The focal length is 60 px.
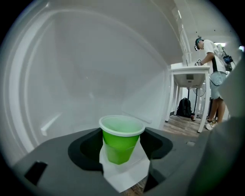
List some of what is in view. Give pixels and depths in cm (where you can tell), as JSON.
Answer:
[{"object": "black backpack", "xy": [184, 107]}, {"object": "green plastic cup", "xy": [121, 139], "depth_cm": 6.0}, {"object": "white table", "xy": [189, 72]}, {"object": "person", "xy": [212, 57]}]

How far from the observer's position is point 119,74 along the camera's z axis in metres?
0.209

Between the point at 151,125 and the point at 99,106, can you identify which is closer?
the point at 151,125

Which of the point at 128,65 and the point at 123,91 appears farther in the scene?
the point at 123,91

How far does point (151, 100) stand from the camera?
0.477ft

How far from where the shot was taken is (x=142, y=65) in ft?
0.469

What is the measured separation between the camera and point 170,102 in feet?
2.270

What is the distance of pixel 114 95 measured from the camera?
22.1 centimetres

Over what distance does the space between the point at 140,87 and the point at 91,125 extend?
0.222 m

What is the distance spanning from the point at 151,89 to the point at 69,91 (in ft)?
0.793

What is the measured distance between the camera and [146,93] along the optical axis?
0.158 m

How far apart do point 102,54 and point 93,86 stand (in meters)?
0.105

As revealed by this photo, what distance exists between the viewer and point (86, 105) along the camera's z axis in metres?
0.176

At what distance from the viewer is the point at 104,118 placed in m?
0.093

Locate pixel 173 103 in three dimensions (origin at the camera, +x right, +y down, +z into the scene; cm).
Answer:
(113.5, 13.2, 103.6)

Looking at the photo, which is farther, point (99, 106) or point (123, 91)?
point (123, 91)

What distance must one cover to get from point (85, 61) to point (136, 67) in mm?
157

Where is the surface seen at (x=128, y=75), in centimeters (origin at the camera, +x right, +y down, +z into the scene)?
(2.1, -8.5, 21.1)
